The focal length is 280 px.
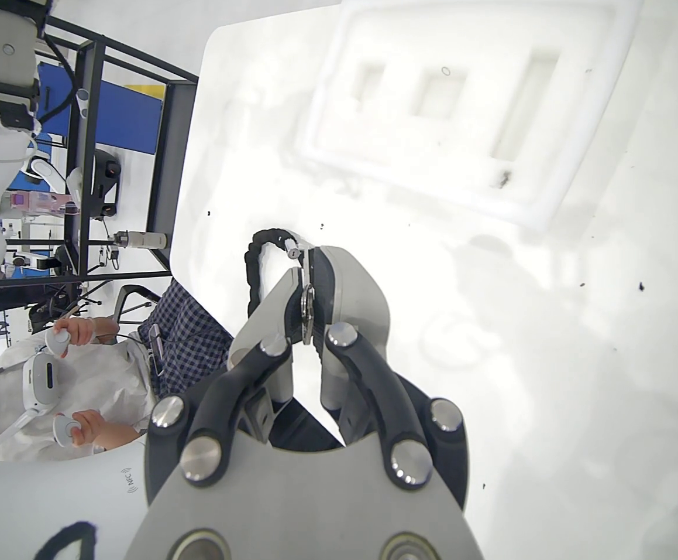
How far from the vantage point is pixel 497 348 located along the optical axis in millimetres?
307

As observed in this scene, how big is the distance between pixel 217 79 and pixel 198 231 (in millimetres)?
331

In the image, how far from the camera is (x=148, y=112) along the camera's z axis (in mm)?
1705

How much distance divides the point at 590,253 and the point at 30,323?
4106mm

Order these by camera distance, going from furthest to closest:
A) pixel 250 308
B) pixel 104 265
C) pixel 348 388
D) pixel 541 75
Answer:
pixel 104 265 > pixel 250 308 > pixel 541 75 > pixel 348 388

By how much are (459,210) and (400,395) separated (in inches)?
11.42

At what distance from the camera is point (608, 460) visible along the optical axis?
0.841 ft

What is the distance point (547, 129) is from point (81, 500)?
2.154ft

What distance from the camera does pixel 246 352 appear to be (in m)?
0.087

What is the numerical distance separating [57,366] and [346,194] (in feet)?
3.091

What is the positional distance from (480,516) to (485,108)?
0.447 metres

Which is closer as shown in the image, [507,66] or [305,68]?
[507,66]

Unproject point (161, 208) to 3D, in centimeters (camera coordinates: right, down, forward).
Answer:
(-82.4, -33.1, 121.5)

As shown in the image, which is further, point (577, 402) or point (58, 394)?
point (58, 394)

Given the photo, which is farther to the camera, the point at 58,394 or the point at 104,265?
the point at 104,265

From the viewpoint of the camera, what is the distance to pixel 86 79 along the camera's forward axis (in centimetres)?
78.5

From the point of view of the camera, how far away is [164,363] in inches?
31.11

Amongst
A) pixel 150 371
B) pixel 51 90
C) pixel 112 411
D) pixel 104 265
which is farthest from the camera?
pixel 104 265

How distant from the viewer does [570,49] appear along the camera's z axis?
0.222 meters

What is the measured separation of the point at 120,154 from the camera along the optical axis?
109.82 inches

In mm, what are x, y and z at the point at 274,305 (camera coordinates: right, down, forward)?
(-25, 10, 107)

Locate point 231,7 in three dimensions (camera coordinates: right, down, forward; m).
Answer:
(-0.572, -1.463, 1.327)

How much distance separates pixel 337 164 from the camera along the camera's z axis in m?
0.355
